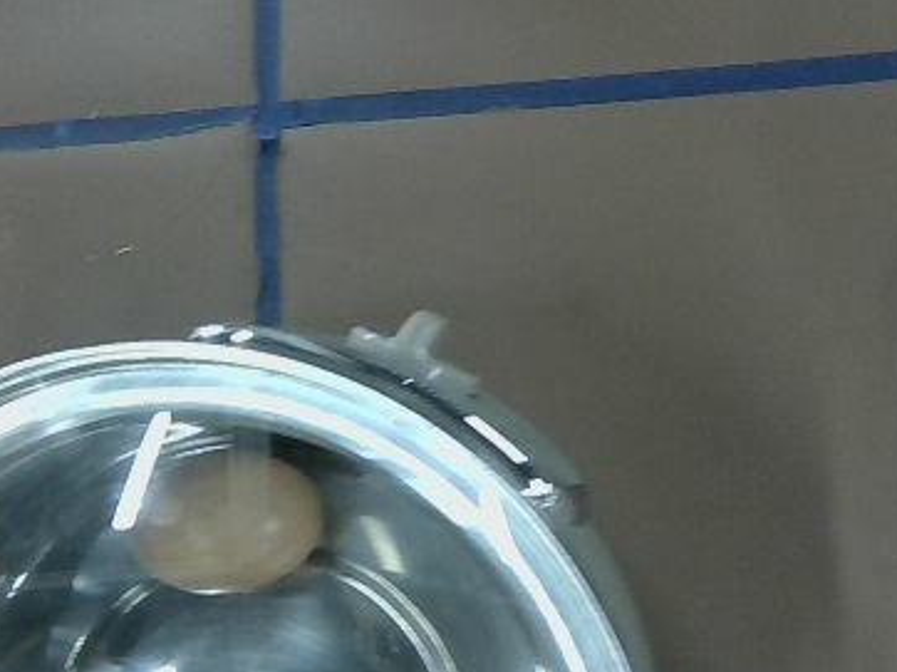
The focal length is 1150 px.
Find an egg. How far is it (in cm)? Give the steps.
Pixel: (231, 517)
Edges: (137, 520), (323, 520)
Size in the image = 323 − 137 = 186 px
Physical size ≈ 5.6 cm
Depth = focal length × physical size ÷ size in the image = 1150 × 5.6 ÷ 186 = 34.6 cm
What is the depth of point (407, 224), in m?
0.41
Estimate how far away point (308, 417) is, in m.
0.29
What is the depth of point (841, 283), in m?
0.39
